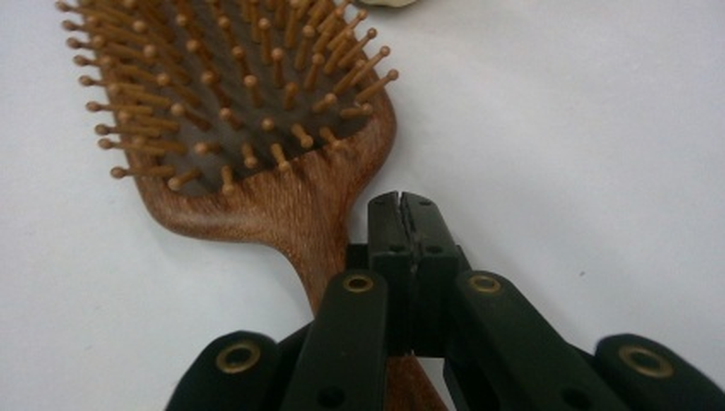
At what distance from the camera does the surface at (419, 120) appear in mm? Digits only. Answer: 137
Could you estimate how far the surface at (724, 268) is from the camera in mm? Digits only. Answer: 124
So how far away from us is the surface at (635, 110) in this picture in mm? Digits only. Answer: 146
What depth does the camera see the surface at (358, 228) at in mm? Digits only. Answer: 100
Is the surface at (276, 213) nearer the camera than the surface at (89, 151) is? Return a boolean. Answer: true
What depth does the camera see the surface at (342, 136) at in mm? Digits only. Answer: 97
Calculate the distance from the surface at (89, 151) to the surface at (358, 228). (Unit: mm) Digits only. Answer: 96
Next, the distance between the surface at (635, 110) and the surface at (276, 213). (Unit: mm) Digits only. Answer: 146
